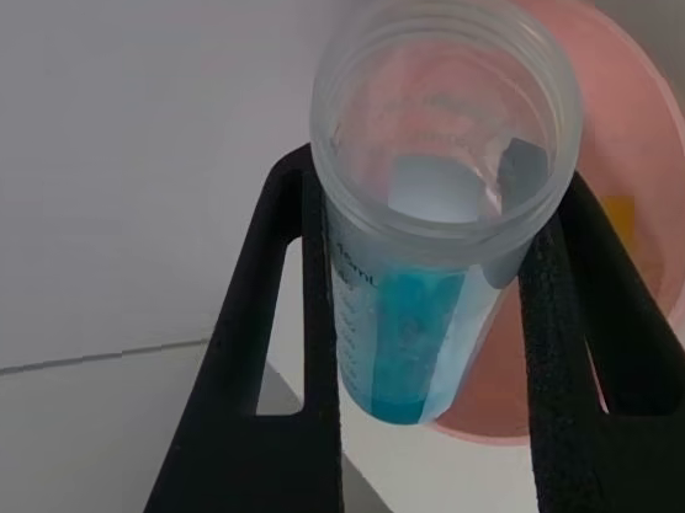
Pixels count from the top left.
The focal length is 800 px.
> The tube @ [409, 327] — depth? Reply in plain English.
The depth is 12.6 cm.
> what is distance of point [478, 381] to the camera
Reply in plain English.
Its depth is about 29.4 cm.
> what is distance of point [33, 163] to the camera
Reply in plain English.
The depth is 30.8 cm.
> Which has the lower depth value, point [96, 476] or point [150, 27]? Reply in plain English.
Point [150, 27], by the look of it.
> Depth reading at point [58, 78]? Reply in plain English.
About 29.1 cm from the camera.
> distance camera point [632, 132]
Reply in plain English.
27.0 cm from the camera.
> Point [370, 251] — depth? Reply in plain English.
It's 10.9 cm away.
